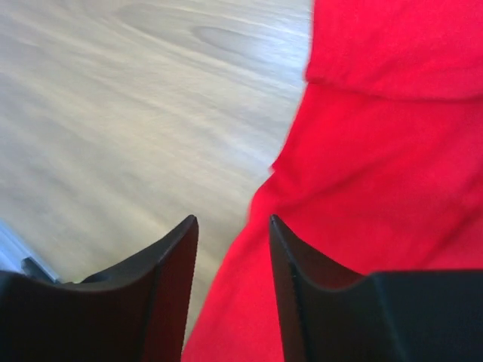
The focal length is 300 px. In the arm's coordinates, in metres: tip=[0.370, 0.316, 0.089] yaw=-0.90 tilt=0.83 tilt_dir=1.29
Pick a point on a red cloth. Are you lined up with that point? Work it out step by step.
Red cloth: pixel (376, 180)
Going straight down, the gripper lands at: (287, 191)
Offset right in the image ≈ 0.056 m
Offset up in the image ≈ 0.014 m
Image right, in the arm's axes = (cos(yaw), sin(yaw)) = (cos(-0.90), sin(-0.90)) = (0.622, -0.783)
Image up, in the arm's axes = (-sin(yaw), cos(yaw)) = (0.783, 0.622)
Move = offset right × image right + offset up × image up = 0.056 × (0.622, -0.783) + 0.014 × (0.783, 0.622) = (0.046, -0.035) m
New position = tip + move = (0.370, 0.316) + (0.046, -0.035) = (0.416, 0.281) m
Distance to move = √(0.046² + (-0.035)²) = 0.058 m
Lined up (within 0.02 m)? 0.058 ≥ 0.02, so no
